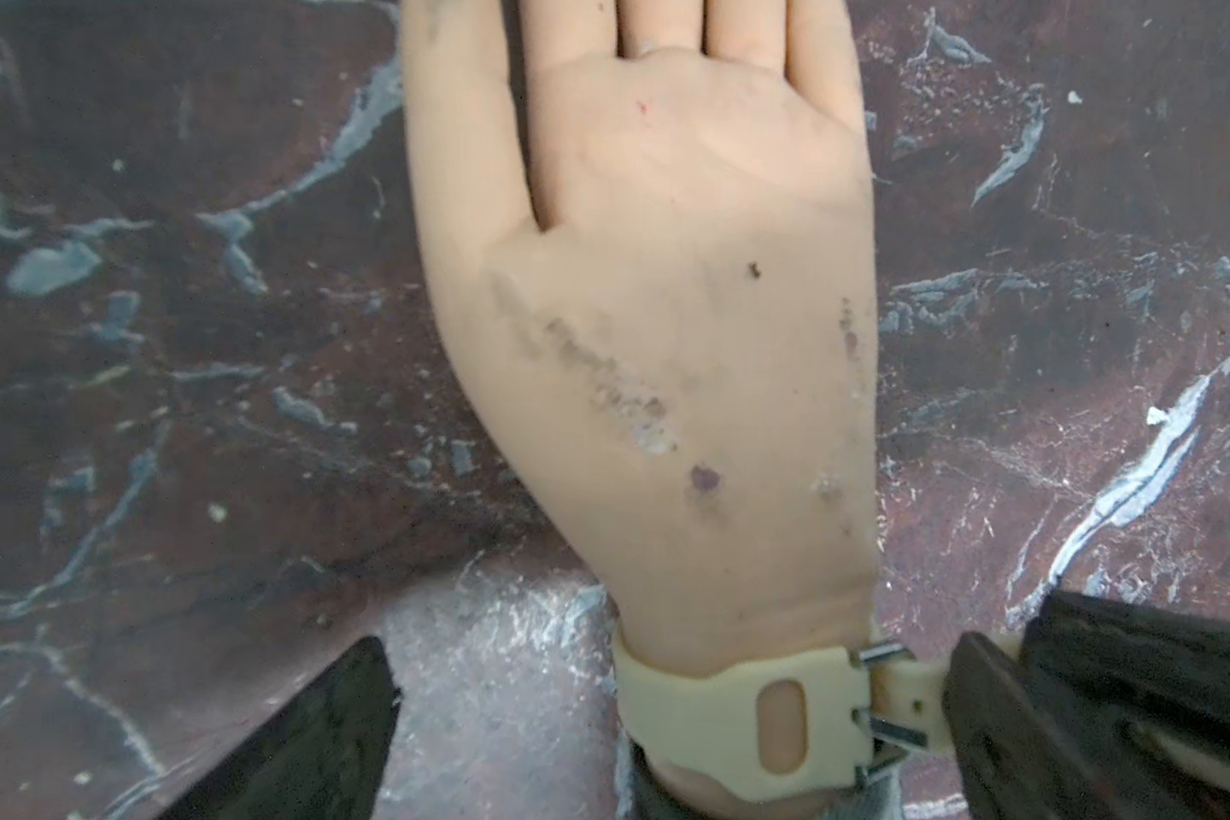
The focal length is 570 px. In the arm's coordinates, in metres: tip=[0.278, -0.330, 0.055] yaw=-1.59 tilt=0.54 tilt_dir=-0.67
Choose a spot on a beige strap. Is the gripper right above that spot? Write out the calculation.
Beige strap: pixel (689, 717)
Where the gripper would land: (666, 658)
Offset right in the image ≈ 0.003 m
Offset up in the image ≈ -0.009 m
Image right, in the arm's axes = (cos(yaw), sin(yaw)) = (cos(-1.59), sin(-1.59)) = (-0.019, -1.000)
Image up, in the arm's axes = (-sin(yaw), cos(yaw)) = (1.000, -0.019)
Move = offset right × image right + offset up × image up = 0.003 × (-0.019, -1.000) + (-0.009) × (1.000, -0.019) = (-0.009, -0.003) m
Target = tip + move = (0.278, -0.330) + (-0.009, -0.003) = (0.269, -0.333) m
Length of the move = √((-0.009)² + (-0.003)²) = 0.009 m
Lined up (within 0.02 m)? 0.009 < 0.02, so yes
